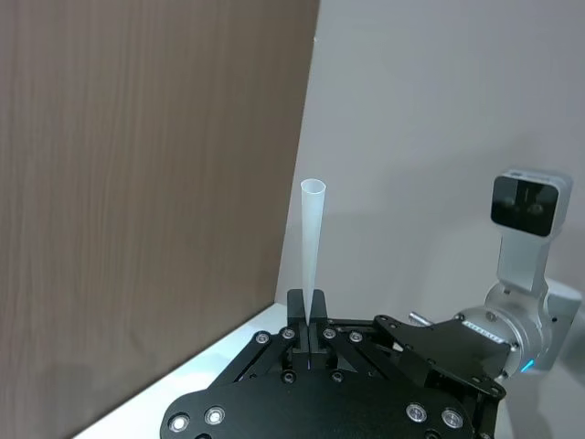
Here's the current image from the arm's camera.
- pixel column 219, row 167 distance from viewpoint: 56 centimeters
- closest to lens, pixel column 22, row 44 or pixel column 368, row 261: pixel column 22, row 44
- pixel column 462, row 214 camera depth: 68 centimeters
